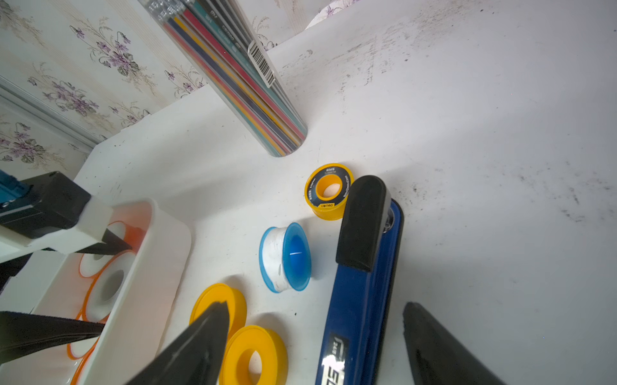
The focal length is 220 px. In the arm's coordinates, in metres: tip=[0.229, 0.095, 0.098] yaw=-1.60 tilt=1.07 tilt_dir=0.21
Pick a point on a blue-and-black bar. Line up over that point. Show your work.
Blue-and-black bar: at (361, 283)
Going straight down, the gripper lands at: (344, 321)
Error right in the picture ≈ 0.013 m
Error up in the picture ≈ 0.019 m
Picture right, in the arm's axes = (cos(yaw), sin(yaw)) = (cos(-1.60), sin(-1.60)) = (-0.029, -1.000)
Picture up, in the arm's axes = (-sin(yaw), cos(yaw)) = (1.000, -0.029)
Move = error right × picture right + error up × picture up = 0.013 × (-0.029, -1.000) + 0.019 × (1.000, -0.029) = (0.019, -0.014) m
Goal = tip + move = (0.229, 0.095) + (0.019, -0.014) = (0.248, 0.081) m
Length of the move = √(0.019² + (-0.014)²) = 0.024 m
Lined up to begin with (within 0.02 m)? 0.024 ≥ 0.02, so no
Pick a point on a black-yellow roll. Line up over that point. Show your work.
Black-yellow roll: at (329, 191)
Going straight down, the gripper lands at: (344, 321)
Error right in the picture ≈ -0.017 m
Error up in the picture ≈ 0.113 m
Picture right, in the arm's axes = (cos(yaw), sin(yaw)) = (cos(-1.60), sin(-1.60)) = (-0.029, -1.000)
Picture up, in the arm's axes = (-sin(yaw), cos(yaw)) = (1.000, -0.029)
Move = error right × picture right + error up × picture up = -0.017 × (-0.029, -1.000) + 0.113 × (1.000, -0.029) = (0.113, 0.014) m
Goal = tip + move = (0.229, 0.095) + (0.113, 0.014) = (0.342, 0.109) m
Length of the move = √(0.113² + 0.014²) = 0.114 m
Lined up to begin with (within 0.02 m)? 0.114 ≥ 0.02, so no
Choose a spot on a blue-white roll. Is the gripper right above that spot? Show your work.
Blue-white roll: at (284, 256)
Going straight down, the gripper lands at: (344, 321)
Error right in the picture ≈ -0.044 m
Error up in the picture ≈ 0.042 m
Picture right, in the arm's axes = (cos(yaw), sin(yaw)) = (cos(-1.60), sin(-1.60)) = (-0.029, -1.000)
Picture up, in the arm's axes = (-sin(yaw), cos(yaw)) = (1.000, -0.029)
Move = error right × picture right + error up × picture up = -0.044 × (-0.029, -1.000) + 0.042 × (1.000, -0.029) = (0.043, 0.043) m
Goal = tip + move = (0.229, 0.095) + (0.043, 0.043) = (0.272, 0.138) m
Length of the move = √(0.043² + 0.043²) = 0.061 m
Lined up (within 0.02 m)? 0.061 ≥ 0.02, so no
